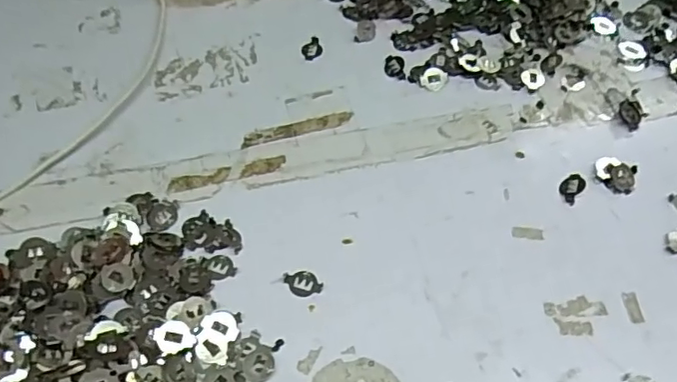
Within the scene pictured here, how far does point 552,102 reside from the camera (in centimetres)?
41.5

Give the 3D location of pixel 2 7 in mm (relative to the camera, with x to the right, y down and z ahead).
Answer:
(-281, -153, 476)

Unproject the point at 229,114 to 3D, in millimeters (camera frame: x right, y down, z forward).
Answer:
(-78, -55, 407)

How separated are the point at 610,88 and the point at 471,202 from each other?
152 mm

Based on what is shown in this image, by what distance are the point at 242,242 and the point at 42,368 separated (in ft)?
0.405

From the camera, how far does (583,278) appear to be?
13.25 inches

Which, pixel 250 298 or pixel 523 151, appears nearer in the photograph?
pixel 250 298

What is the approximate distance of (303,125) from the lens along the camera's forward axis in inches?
15.81

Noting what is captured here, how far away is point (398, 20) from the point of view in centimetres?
46.2

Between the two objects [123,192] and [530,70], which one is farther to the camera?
[530,70]

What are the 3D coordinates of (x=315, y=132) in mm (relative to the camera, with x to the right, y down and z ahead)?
(-16, -41, 398)

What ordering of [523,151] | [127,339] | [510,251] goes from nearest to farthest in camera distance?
[127,339], [510,251], [523,151]

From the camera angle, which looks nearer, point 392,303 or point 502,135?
point 392,303

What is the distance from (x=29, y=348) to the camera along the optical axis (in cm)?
28.8

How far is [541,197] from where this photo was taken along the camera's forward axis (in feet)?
1.206

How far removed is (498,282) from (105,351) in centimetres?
22.0

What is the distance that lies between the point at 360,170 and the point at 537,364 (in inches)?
6.28

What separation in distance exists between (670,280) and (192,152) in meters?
0.310

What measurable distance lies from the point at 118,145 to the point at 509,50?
300 millimetres

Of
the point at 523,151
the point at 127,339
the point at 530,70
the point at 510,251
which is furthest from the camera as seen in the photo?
the point at 530,70

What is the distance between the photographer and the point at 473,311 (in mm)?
326

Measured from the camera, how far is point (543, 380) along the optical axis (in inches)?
11.98

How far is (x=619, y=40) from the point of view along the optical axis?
1.481 ft
